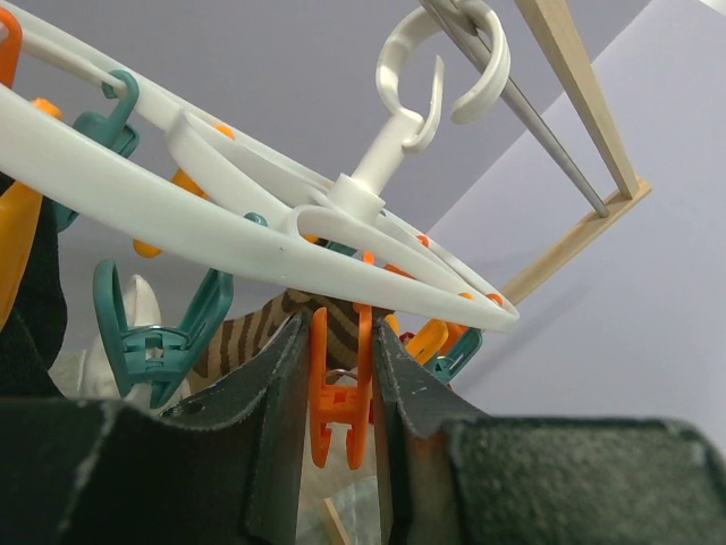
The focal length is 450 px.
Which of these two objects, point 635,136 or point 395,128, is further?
point 635,136

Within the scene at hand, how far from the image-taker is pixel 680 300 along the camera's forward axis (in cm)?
63.2

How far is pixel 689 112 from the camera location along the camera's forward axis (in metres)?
0.647

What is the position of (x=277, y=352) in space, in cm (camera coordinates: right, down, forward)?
(-2.1, 1.9, 10.9)

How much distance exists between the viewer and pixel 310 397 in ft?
0.470

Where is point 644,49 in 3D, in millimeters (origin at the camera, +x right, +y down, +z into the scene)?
(444, -354, 687)

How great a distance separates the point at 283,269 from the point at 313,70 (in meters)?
0.439

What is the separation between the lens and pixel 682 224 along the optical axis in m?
0.640

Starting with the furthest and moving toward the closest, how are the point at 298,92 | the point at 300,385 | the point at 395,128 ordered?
the point at 298,92 → the point at 395,128 → the point at 300,385

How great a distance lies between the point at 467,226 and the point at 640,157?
11.48 inches

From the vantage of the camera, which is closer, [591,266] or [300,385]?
[300,385]

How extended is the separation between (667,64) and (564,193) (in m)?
0.235

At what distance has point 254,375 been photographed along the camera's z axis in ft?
0.310

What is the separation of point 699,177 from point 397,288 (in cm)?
69.2

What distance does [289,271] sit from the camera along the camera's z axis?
0.120m

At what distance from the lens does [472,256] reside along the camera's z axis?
82.0cm

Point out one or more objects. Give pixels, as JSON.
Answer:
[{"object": "hook", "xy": [391, 51]}, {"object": "teal clip", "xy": [148, 341]}]

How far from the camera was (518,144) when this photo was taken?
2.579 ft
